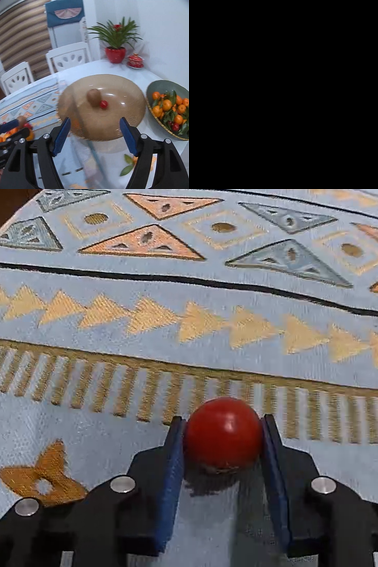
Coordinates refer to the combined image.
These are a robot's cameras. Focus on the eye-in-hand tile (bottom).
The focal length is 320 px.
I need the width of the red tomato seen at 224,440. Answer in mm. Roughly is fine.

25

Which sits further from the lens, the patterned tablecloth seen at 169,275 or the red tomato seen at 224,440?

patterned tablecloth

